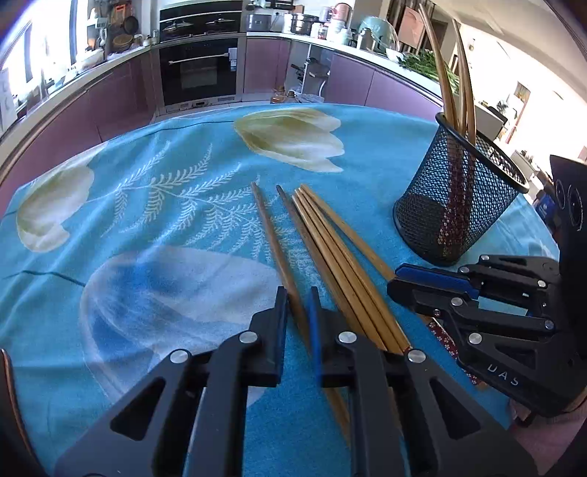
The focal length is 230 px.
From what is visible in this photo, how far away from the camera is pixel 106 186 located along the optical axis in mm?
154

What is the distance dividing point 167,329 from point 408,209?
192 mm

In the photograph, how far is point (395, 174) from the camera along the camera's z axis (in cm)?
22.8

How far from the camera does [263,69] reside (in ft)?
5.884

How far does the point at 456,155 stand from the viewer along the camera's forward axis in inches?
4.42

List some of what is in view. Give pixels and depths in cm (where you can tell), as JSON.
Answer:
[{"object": "blue flowered cloth", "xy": [146, 219], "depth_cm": 14.4}, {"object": "built-in oven", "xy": [200, 69], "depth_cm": 155.5}, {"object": "mesh cup", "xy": [440, 205]}]

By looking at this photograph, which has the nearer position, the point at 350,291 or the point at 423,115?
the point at 350,291

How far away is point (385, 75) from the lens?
2.424 feet

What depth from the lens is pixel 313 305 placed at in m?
0.106

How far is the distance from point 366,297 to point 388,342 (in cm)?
3.2

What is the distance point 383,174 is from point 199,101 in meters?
2.325

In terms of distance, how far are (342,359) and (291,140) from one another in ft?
0.722

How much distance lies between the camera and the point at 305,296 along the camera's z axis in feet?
0.435

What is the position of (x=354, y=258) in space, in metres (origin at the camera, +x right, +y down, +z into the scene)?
(0.040, 0.014, 0.151)

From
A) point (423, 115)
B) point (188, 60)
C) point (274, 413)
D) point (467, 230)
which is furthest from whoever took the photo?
point (188, 60)

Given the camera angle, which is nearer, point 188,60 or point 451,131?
point 451,131

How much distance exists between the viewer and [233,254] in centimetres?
14.2

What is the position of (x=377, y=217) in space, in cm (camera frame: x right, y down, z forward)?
(6.8, -1.7, 18.2)
